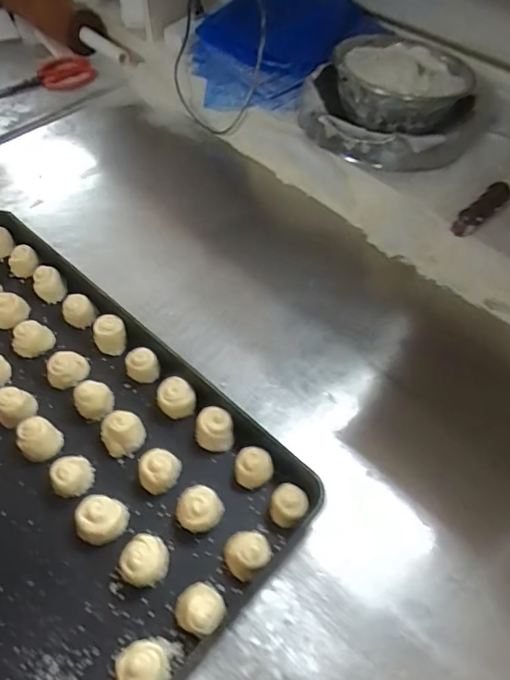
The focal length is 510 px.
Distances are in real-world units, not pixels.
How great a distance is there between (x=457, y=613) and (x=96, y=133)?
896 millimetres

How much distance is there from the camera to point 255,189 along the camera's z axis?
82.2 cm

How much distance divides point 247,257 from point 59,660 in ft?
1.735

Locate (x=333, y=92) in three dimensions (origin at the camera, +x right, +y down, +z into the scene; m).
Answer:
(0.128, -0.405, 0.832)

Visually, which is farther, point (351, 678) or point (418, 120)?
point (418, 120)

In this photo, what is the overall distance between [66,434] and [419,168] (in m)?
0.569

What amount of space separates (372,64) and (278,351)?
436 mm

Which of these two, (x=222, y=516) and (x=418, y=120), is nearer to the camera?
(x=222, y=516)

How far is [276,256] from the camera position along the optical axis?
0.746 m

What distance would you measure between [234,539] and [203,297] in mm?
324

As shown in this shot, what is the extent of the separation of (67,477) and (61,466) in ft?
0.045

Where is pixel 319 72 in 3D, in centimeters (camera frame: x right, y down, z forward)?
(9.9, -40.9, 77.7)

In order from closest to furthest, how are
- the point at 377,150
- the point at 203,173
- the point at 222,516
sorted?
the point at 222,516 < the point at 377,150 < the point at 203,173

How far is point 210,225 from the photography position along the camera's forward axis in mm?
785

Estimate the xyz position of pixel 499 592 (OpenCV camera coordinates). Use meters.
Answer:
(0.396, 0.408, 0.820)

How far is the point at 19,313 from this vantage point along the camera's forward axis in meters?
0.638

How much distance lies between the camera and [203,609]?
44.2 centimetres

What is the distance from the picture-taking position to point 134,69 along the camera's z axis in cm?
91.7

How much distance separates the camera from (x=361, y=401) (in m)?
0.627

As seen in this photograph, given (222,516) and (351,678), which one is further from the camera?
(222,516)

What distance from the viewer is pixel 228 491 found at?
53.7cm

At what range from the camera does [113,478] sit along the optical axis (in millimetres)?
539

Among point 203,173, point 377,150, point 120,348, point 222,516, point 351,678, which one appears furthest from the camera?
point 203,173
